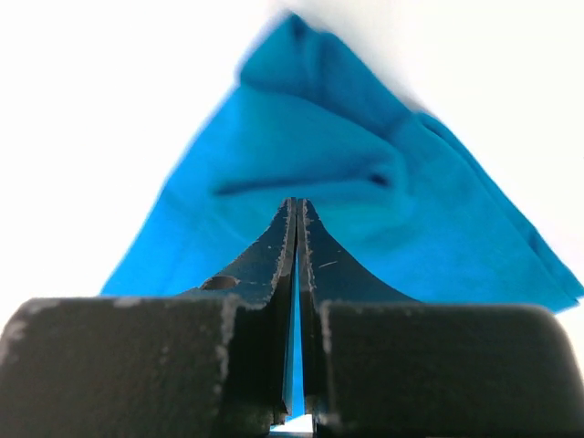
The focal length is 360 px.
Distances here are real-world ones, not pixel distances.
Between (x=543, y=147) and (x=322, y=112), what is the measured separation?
0.303ft

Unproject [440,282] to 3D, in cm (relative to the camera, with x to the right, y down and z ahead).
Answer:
(7.1, 3.0, 17.5)

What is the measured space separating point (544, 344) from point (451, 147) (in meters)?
0.130

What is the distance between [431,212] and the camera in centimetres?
16.3

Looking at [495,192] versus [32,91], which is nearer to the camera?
[495,192]

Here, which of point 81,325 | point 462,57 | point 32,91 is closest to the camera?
point 81,325

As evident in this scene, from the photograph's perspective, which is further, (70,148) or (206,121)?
(70,148)

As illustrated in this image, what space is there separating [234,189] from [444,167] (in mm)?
99

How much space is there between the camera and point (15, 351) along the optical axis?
33mm

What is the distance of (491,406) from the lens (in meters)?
0.031

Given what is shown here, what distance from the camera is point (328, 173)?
0.169m

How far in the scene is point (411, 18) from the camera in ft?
0.469

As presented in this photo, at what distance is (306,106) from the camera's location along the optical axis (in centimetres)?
16.1

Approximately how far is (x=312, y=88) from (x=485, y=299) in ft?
0.420

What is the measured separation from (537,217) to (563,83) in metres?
0.054

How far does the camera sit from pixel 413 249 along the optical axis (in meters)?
0.174

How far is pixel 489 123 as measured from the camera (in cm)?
14.7

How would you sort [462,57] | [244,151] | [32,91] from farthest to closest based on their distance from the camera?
1. [32,91]
2. [244,151]
3. [462,57]

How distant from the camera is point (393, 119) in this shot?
15.4 cm

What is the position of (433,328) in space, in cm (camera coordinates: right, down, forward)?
(1.3, 1.0, 3.4)

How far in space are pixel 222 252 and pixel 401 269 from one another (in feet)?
0.338

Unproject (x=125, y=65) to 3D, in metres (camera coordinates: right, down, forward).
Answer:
(-0.094, -0.086, 0.195)

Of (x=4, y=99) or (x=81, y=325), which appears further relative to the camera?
(x=4, y=99)
